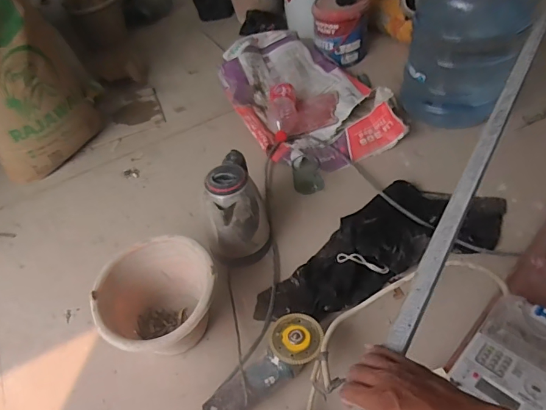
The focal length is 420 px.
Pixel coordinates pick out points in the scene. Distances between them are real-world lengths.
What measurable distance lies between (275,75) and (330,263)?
725mm

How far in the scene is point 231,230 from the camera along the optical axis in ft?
3.038

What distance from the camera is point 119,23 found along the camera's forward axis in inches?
72.35

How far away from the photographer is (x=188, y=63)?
163.4 cm

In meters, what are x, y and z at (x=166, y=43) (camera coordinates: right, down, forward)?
(-0.445, -0.661, 1.748)

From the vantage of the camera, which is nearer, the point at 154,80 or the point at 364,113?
the point at 364,113

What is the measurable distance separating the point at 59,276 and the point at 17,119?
45.9 centimetres

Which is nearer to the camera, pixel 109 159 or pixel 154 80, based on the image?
pixel 109 159

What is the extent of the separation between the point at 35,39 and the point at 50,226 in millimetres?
502

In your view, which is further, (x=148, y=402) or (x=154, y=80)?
(x=154, y=80)

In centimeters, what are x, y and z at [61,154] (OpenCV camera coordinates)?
(-65.8, -15.9, 125.0)

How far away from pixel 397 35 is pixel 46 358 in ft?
4.792

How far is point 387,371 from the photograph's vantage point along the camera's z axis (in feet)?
1.439

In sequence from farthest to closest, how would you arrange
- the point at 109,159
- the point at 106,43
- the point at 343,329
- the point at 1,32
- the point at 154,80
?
the point at 106,43
the point at 154,80
the point at 109,159
the point at 1,32
the point at 343,329

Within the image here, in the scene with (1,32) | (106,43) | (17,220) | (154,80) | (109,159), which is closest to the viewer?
(1,32)

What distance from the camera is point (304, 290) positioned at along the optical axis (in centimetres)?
93.2

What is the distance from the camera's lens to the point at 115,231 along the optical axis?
1.107 metres

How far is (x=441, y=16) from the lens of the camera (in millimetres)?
1061

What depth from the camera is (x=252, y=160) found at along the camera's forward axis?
1.241 m

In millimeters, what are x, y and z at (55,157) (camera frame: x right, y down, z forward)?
(-677, -147, 1243)

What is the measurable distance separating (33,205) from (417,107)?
1.156m

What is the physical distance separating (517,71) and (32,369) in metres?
1.190

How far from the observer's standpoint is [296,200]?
117.9 centimetres
